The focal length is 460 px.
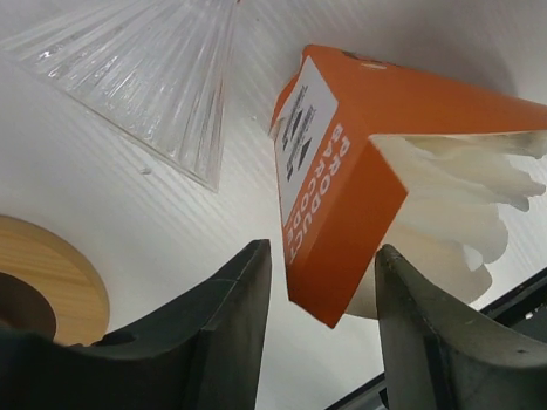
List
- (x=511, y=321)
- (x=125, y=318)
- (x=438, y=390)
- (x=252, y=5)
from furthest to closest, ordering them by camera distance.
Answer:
1. (x=511, y=321)
2. (x=125, y=318)
3. (x=252, y=5)
4. (x=438, y=390)

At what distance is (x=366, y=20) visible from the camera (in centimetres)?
21.5

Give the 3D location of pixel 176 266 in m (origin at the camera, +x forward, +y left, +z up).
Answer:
(0.272, 0.056, -0.035)

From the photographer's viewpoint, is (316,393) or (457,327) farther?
(316,393)

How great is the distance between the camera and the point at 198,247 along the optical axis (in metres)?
0.27

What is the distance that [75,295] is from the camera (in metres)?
0.26

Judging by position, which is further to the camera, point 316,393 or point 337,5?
point 316,393

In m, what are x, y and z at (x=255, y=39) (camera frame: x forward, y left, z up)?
(0.216, 0.008, 0.078)

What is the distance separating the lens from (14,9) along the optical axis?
0.20m

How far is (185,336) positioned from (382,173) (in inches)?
2.46

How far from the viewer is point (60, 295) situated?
26.0 centimetres

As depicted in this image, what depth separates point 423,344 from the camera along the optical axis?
0.07 meters

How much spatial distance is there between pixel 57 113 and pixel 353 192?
168mm

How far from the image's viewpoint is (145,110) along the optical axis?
227mm

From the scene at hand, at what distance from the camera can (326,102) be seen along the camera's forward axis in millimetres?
153

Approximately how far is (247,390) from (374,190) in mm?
58

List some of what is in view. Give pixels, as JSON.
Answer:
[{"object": "wooden ring", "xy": [25, 255]}]

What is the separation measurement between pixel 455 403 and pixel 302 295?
0.08 metres
